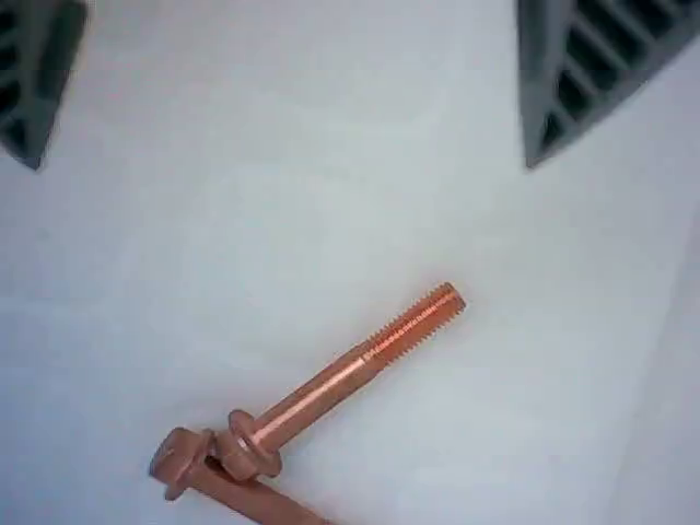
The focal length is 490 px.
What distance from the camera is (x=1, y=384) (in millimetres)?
190

